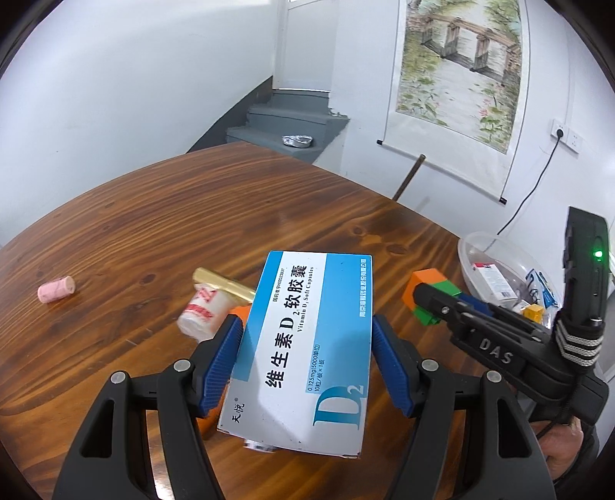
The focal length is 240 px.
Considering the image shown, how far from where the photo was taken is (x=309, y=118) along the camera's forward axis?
131.9 centimetres

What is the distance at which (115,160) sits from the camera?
3.858 feet

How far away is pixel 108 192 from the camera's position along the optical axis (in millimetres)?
428

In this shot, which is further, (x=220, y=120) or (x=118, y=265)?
(x=220, y=120)

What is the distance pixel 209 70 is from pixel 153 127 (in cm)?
61.2

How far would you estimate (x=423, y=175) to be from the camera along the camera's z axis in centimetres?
111.2

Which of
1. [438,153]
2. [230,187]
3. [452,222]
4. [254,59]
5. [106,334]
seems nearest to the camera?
[106,334]

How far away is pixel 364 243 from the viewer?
32.2cm

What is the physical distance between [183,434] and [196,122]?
198.8 cm

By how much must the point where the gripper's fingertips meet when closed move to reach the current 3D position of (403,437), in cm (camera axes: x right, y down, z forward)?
(7.9, 10.7, 0.3)

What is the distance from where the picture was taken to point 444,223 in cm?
112.2

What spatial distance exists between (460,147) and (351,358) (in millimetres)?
1227

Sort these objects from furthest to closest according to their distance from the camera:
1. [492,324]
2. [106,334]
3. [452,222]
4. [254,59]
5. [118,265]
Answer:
[254,59] → [452,222] → [118,265] → [106,334] → [492,324]

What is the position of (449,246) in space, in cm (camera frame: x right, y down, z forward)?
(24.0, -1.8, 33.6)

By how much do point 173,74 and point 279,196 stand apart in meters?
1.648

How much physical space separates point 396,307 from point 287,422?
0.632 ft

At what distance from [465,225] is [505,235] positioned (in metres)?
0.236

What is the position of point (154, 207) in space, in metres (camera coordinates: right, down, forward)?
(-0.276, -0.092, 0.367)

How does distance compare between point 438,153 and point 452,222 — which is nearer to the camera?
point 438,153

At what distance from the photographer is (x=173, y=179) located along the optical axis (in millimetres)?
469

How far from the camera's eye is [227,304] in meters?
0.192

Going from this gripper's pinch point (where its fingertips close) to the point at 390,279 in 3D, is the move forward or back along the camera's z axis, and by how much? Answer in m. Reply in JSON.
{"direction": "forward", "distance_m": 0.141}

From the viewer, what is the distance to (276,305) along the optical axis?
120 mm

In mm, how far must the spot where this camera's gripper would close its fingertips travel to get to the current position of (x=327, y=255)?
40

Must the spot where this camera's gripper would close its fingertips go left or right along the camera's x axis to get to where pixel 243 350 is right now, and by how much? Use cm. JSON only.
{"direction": "left", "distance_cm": 2.8}

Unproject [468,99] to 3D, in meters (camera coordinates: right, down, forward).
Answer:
(0.780, -0.749, 0.715)
